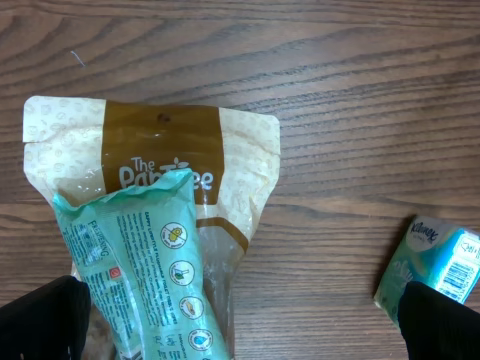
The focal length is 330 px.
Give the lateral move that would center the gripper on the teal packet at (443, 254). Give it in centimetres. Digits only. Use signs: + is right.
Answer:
12.2
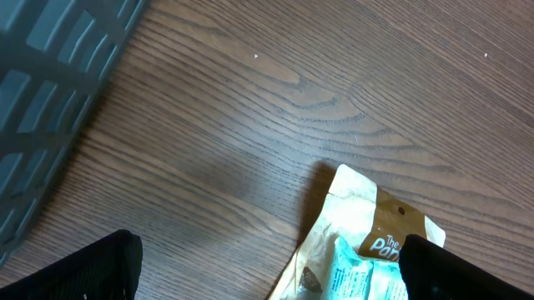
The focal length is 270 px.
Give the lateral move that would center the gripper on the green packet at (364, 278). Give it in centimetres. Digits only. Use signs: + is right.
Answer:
7.1
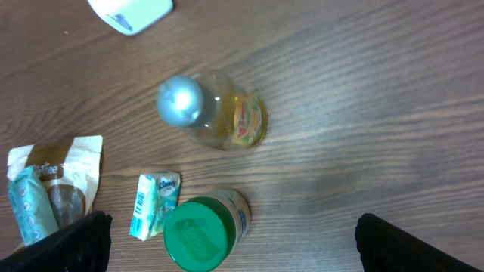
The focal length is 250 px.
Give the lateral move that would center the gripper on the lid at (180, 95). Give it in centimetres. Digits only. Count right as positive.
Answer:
-3.4
